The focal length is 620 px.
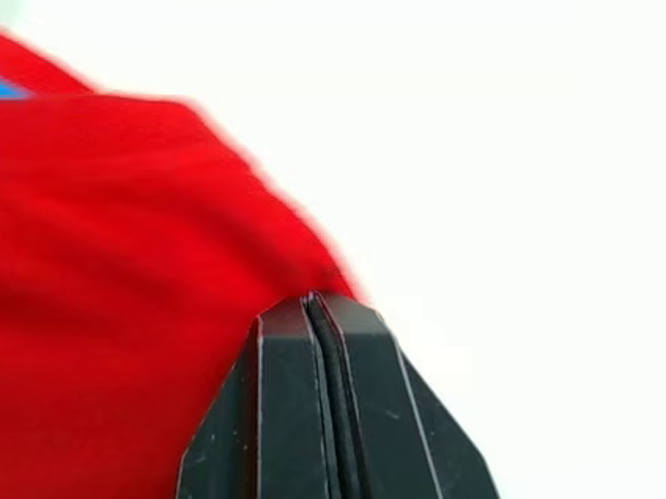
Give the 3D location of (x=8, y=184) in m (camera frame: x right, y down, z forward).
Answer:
(-0.055, -0.011, 0.101)

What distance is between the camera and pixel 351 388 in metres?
0.066

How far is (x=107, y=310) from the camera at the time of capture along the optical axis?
0.093m

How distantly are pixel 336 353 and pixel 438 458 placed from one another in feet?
0.054

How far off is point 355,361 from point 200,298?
0.114 ft

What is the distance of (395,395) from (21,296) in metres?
0.061

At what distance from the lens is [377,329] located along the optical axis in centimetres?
7.5

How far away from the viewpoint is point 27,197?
0.328ft

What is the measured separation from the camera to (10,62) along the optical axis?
0.126 metres

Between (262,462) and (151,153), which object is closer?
(262,462)

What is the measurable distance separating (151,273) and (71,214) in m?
0.018

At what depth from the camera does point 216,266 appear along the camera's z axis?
0.097 meters

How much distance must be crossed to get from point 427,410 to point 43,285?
0.062 metres

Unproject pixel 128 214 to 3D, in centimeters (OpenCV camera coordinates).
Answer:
(-3.4, -0.6, 10.0)

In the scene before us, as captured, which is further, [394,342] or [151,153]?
[151,153]

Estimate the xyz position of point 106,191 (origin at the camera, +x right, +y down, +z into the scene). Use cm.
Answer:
(-3.8, -1.0, 10.1)

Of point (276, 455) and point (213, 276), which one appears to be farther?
point (213, 276)

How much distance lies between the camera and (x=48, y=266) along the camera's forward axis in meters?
0.094

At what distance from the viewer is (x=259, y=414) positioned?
63 mm

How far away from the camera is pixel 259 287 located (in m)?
0.095
